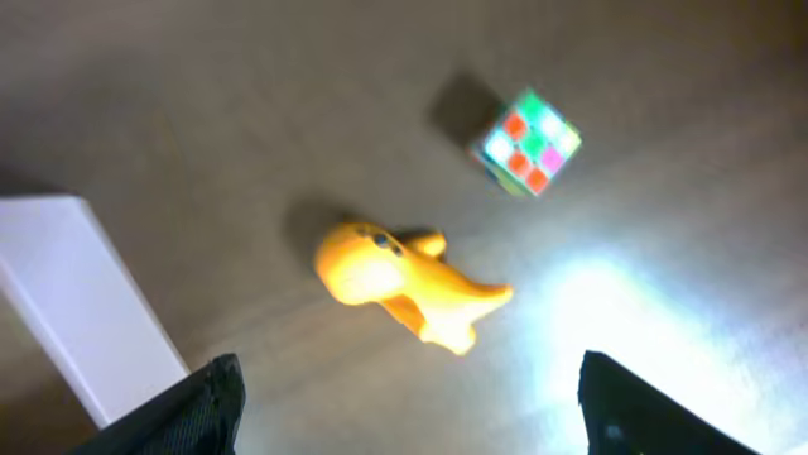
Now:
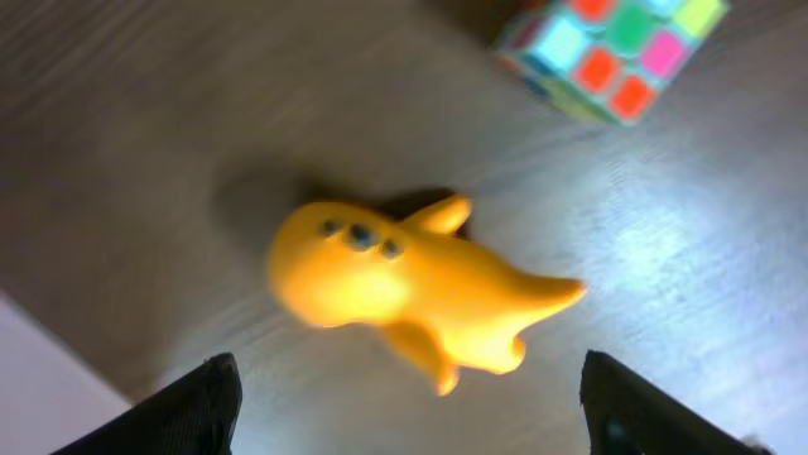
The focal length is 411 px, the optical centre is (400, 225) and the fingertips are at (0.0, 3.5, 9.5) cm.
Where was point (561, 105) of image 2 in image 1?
[503, 185]
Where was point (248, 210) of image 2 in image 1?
[303, 226]
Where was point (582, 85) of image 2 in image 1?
[512, 171]
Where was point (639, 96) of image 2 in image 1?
[541, 181]
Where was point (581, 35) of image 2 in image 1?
[508, 144]
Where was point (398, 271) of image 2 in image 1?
[401, 265]
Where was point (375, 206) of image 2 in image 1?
[388, 231]
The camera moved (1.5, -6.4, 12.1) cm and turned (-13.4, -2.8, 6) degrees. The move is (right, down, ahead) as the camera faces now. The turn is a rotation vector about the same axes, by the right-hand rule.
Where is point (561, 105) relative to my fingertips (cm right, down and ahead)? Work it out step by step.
In image 1: (503, 185)
Lens distortion: small
Corrected for the turn = (503, 185) rotated by (13.4, 2.8, -6) degrees = (521, 70)
Parallax in x = 521 - 561 = -40 px
Pixels from centre = 521 - 400 = 121 px
Depth = (focal length · move right - pixels from centre · move ahead) / parallax = (411 · 1.5 - 121 · 12.1) / (-40) = (616.5 - 1464.1) / (-40) = -847.6 / (-40) = 21.2 cm
Right of the camera = (x - centre x) · depth / focal length = (561 - 400) · 21.2 / 411 = 8.3 cm
Down from the camera = (y - centre y) · depth / focal length = (105 - 225) · 21.2 / 411 = -6.2 cm
Offset = (right, down, depth) - fingertips = (8.3, -6.2, 21.2) - (0.0, 3.5, 9.5) = (8.3, -9.7, 11.7) cm
Between the fingers? no
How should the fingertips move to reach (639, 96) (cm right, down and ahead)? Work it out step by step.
In image 1: (541, 181)
Lens distortion: small
Corrected for the turn = (541, 181) rotated by (13.4, 2.8, -6) degrees = (562, 60)
Parallax in x = 562 - 639 = -77 px
Pixels from centre = 562 - 400 = 162 px
Depth = (focal length · move right - pixels from centre · move ahead) / parallax = (411 · 1.5 - 162 · 12.1) / (-77) = (616.5 - 1960.2) / (-77) = -1343.7 / (-77) = 17.5 cm
Right of the camera = (x - centre x) · depth / focal length = (639 - 400) · 17.5 / 411 = 10.2 cm
Down from the camera = (y - centre y) · depth / focal length = (96 - 225) · 17.5 / 411 = -5.5 cm
Offset = (right, down, depth) - fingertips = (10.2, -5.5, 17.5) - (0.0, 3.5, 9.5) = (10.2, -9.0, 8.0) cm
Between the fingers? no
